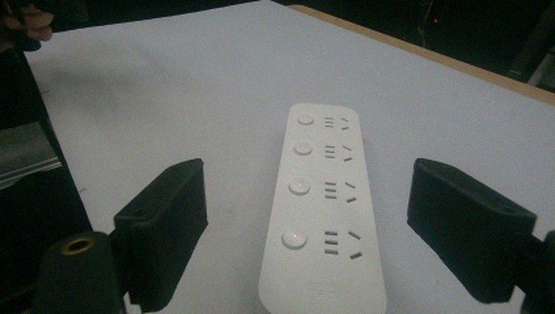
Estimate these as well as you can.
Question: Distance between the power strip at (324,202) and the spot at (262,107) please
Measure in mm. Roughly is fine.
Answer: 174

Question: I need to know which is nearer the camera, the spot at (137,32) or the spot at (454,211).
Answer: spot at (454,211)

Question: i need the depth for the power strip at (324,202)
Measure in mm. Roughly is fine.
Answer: 192

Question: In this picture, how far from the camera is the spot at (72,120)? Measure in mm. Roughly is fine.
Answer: 301

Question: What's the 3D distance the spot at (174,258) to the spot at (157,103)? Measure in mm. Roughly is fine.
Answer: 296

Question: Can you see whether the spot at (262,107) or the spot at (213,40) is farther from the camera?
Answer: spot at (213,40)

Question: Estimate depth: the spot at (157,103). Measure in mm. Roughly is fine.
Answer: 332

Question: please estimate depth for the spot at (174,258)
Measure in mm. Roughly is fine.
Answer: 73

